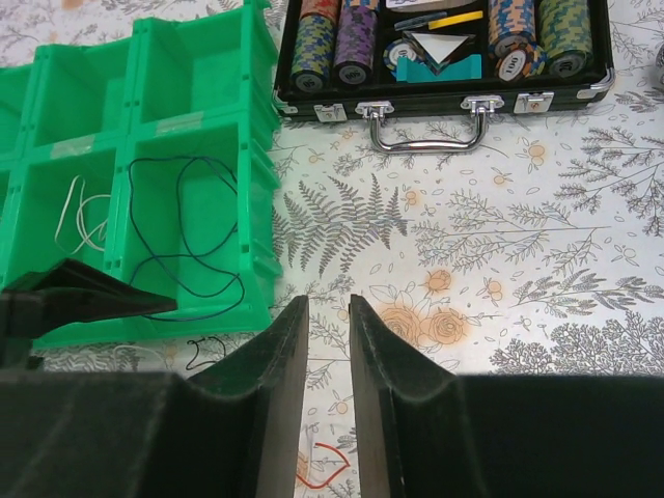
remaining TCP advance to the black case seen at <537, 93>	240 millimetres.
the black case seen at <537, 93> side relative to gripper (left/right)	Right.
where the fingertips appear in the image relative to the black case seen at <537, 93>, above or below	Below.
